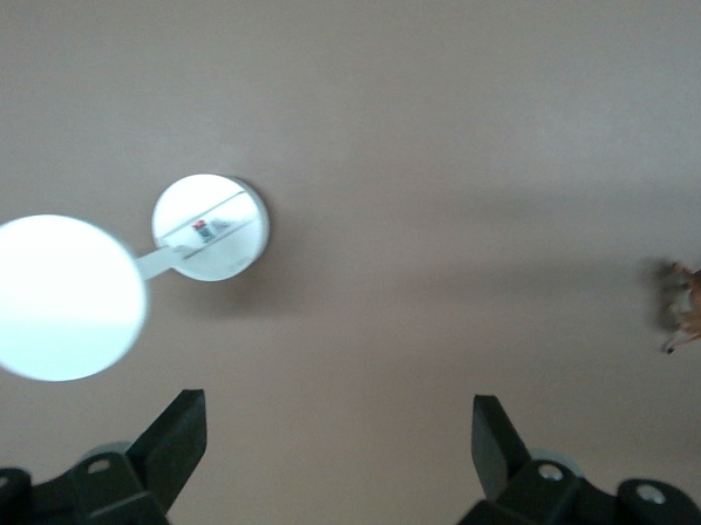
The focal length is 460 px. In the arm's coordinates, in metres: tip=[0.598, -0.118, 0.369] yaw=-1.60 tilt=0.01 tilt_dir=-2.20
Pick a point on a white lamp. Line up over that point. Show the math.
White lamp: at (68, 299)
Where the gripper would land: (356, 271)
Offset right in the image ≈ -0.195 m
Offset up in the image ≈ 0.017 m (measured in the arm's xy plane; from this camera angle, the point appears below the landing spot)
Image right, in the arm's axes = (cos(yaw), sin(yaw)) = (cos(-1.60), sin(-1.60)) = (-0.029, -1.000)
Image up, in the arm's axes = (-sin(yaw), cos(yaw)) = (1.000, -0.029)
Move = offset right × image right + offset up × image up = -0.195 × (-0.029, -1.000) + 0.017 × (1.000, -0.029) = (0.023, 0.195) m
New position = tip + move = (0.598, -0.118) + (0.023, 0.195) = (0.621, 0.077) m
Length of the move = √(0.023² + 0.195²) = 0.196 m
Lined up already (within 0.02 m)? 0.196 ≥ 0.02, so no
